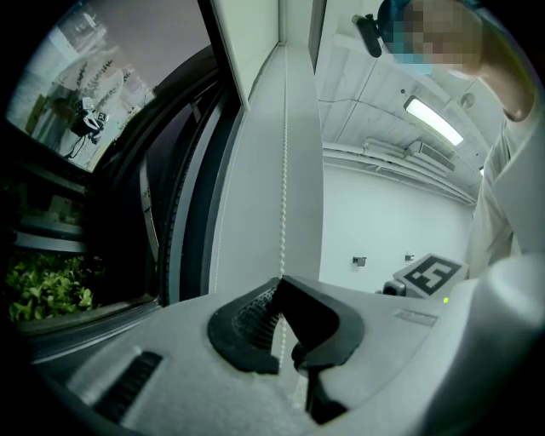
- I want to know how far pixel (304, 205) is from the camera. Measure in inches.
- 10.4in
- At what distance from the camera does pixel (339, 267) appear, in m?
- 1.626m
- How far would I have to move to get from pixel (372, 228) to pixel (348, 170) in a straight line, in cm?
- 100.3cm
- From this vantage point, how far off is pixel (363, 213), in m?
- 1.745m
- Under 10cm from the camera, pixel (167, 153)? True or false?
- false
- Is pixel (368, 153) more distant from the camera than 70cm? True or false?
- true
